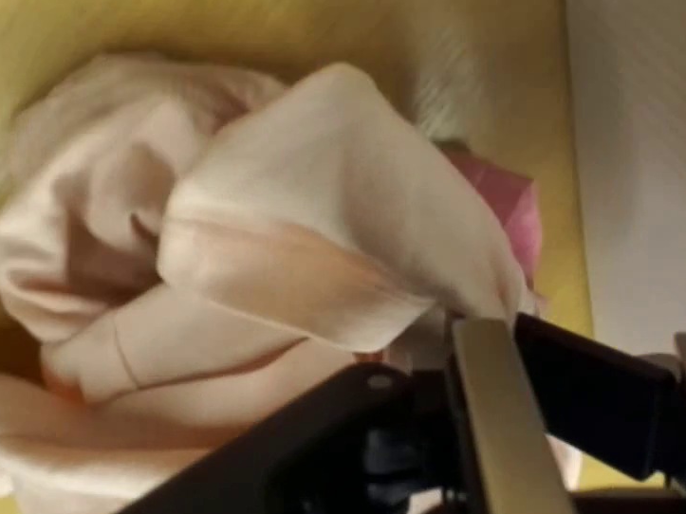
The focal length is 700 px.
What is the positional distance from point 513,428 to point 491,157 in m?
0.188

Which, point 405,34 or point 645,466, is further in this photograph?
point 405,34

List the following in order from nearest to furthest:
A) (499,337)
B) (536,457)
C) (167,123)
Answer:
(536,457) → (499,337) → (167,123)

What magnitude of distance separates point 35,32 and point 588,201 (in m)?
0.211

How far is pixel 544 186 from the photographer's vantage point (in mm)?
289

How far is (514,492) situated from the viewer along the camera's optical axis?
8.5cm

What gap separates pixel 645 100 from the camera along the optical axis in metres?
0.204

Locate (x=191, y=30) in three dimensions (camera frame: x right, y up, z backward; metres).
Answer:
(-0.045, 0.068, -0.207)

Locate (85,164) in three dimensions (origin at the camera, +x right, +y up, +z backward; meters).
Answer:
(-0.076, 0.027, -0.207)

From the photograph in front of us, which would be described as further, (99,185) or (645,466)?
(99,185)

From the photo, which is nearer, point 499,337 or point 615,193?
point 499,337

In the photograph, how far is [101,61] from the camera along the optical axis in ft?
0.672

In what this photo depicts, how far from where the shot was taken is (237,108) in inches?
8.09

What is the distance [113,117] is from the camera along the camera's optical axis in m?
0.200

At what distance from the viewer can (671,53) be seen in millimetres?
181

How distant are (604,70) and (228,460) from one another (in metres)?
0.183

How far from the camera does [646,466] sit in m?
0.126

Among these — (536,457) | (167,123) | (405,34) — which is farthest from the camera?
(405,34)

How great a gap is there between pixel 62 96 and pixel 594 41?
0.166 metres

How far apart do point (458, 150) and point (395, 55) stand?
5.1 centimetres

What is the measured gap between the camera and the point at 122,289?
22.9cm

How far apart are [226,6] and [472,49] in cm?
8.5

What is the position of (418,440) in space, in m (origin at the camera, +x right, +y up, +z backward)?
(0.013, -0.030, -0.116)
